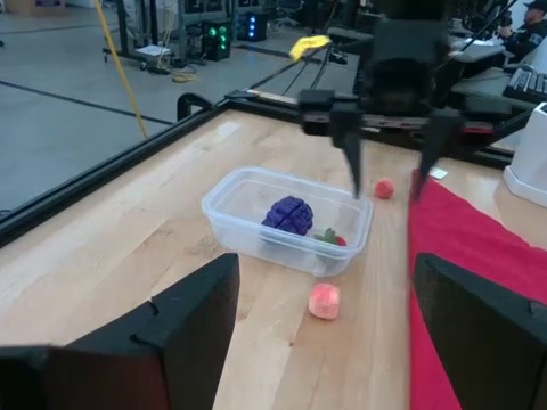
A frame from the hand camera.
How far does the camera sit from the spot at pixel x=271, y=134 (centimeters)? Just the number.
70.7
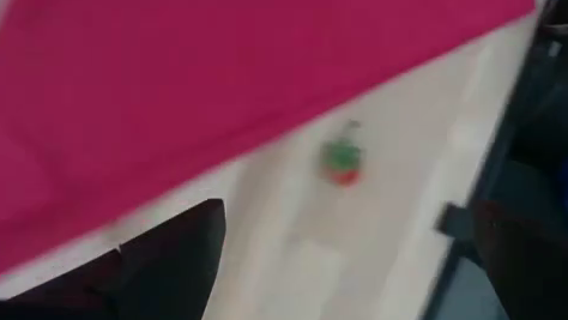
How far does the camera sit from the spot at pixel x=459, y=17 (centimeters)? Just the number.
27.2
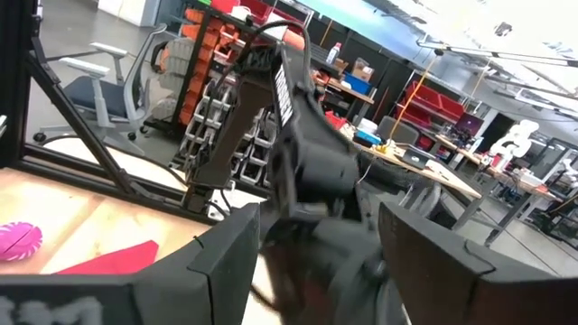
How far does the camera sit from the spot at pixel x=431, y=278 (centimeters)? Just the number.
7.2
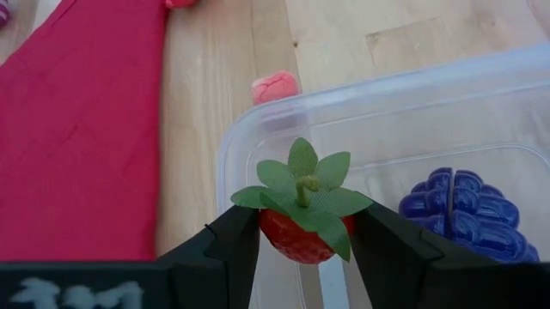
How far does the camera sit from the spot at pixel x=496, y=126 (centimeters)? Just the number.
14.7
